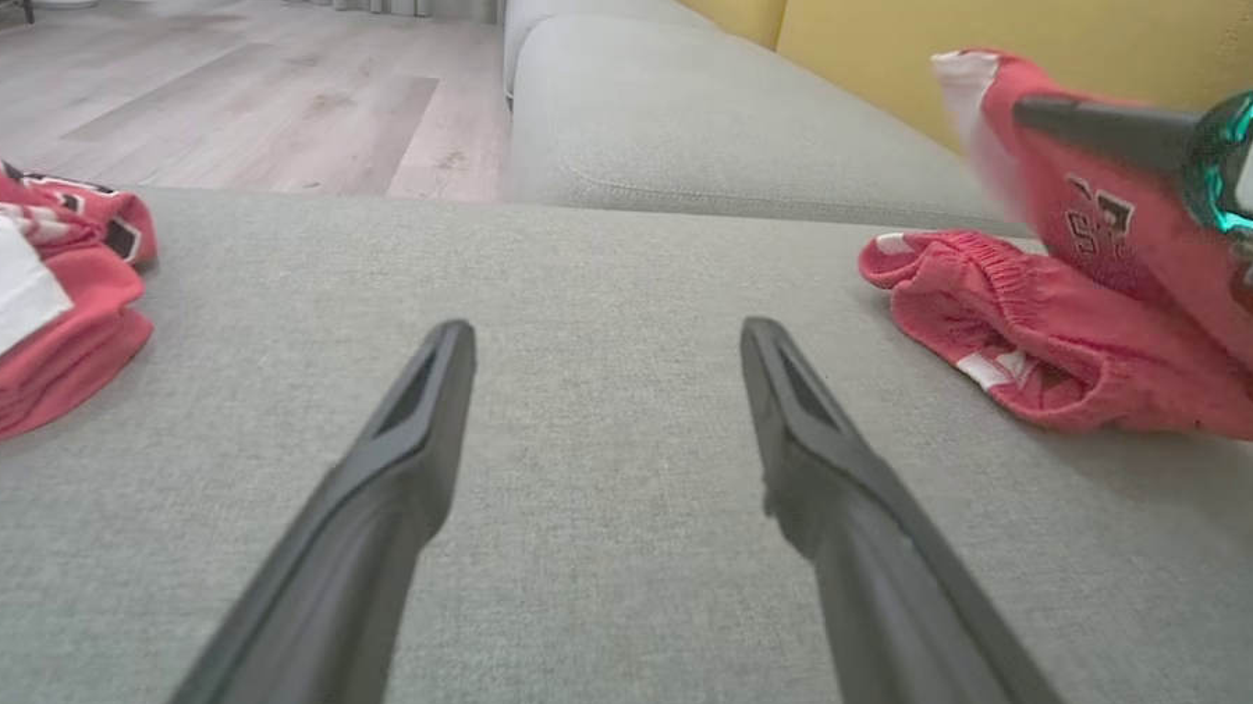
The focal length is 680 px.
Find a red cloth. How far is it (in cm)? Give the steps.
Position in the image: (1113, 330)
Opposite edges: (1032, 421), (1186, 213)
Apparent size = sqrt((1186 - 1032)^2 + (421 - 213)^2) = 259 px
Actual size ≈ 9.9 cm
Distance = focal length * actual size / apparent size = 680 * 9.9 / 259 = 26.0 cm
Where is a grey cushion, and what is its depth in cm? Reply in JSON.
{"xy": [674, 121], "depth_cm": 77.0}
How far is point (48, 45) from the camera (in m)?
2.161
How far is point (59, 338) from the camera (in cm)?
22.5
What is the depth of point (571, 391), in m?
0.272
